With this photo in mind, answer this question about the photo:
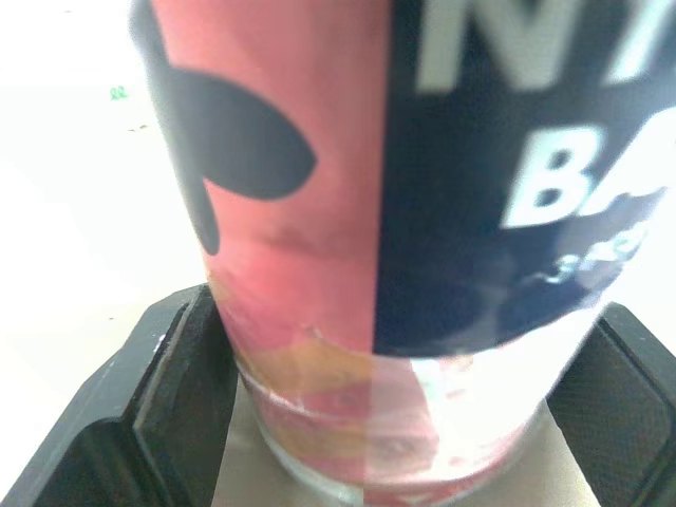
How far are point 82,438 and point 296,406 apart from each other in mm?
28

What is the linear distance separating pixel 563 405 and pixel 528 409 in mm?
18

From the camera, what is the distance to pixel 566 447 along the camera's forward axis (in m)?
0.08

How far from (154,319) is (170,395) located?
0.050 feet

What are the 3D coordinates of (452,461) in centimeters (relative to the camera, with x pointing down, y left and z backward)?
(3.2, -1.8, -6.4)

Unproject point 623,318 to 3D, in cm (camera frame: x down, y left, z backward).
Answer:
(1.1, -4.9, -7.0)

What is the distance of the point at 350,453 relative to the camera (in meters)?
0.06

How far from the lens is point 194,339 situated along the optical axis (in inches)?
2.56

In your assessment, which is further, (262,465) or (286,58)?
(262,465)

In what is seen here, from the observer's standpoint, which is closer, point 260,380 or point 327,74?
point 327,74

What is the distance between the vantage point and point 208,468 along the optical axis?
0.223 feet

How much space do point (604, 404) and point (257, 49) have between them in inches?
2.87

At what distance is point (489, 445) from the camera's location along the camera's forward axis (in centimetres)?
6.6

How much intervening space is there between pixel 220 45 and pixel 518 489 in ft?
0.28

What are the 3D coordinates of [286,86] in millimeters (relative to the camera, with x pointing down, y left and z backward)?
(-16, 5, -39)

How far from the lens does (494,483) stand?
0.07 metres

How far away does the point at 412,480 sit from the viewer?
0.07m

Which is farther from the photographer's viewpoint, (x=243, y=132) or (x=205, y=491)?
(x=205, y=491)

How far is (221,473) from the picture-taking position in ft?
0.24

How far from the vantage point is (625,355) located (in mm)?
64
